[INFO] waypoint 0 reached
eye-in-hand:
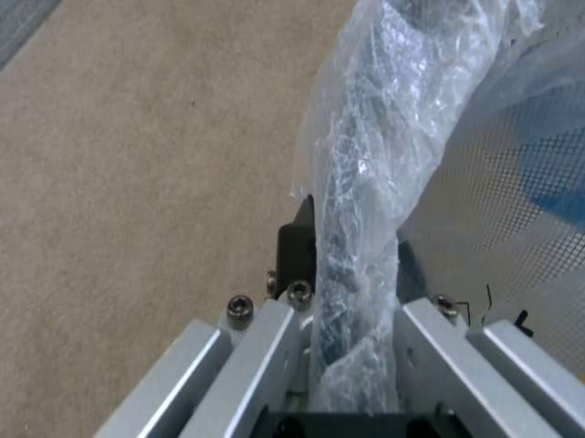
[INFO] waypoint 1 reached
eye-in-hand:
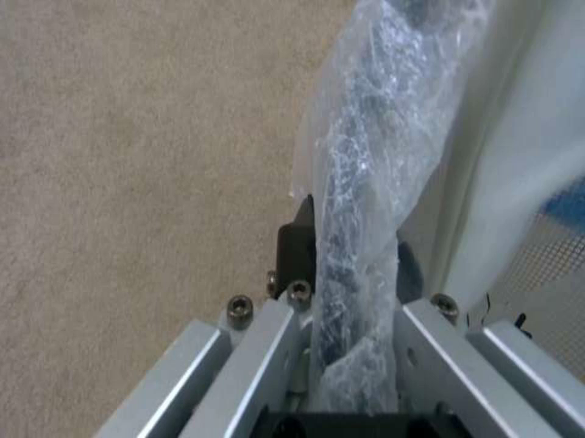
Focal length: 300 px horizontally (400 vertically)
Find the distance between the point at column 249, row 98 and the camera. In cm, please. 53.4 cm
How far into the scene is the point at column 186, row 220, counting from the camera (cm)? 44.4 cm
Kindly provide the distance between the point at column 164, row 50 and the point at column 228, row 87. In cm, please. 12.9 cm
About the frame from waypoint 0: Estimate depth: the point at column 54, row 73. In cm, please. 51.1 cm
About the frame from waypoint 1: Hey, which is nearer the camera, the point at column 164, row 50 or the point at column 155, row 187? The point at column 155, row 187
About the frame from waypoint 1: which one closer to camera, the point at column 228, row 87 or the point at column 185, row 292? The point at column 185, row 292
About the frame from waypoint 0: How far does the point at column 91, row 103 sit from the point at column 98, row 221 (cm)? 17.2 cm
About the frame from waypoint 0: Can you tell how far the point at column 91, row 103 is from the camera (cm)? 49.8 cm
